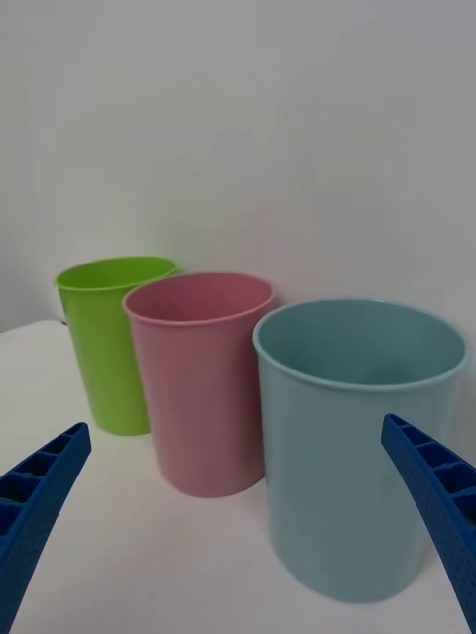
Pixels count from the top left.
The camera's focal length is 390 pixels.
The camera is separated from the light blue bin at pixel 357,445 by 26.2cm.
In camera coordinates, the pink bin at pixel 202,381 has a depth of 38.1cm.
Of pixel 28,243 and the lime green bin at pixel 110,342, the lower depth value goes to the lime green bin at pixel 110,342.
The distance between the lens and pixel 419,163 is 32.9cm.
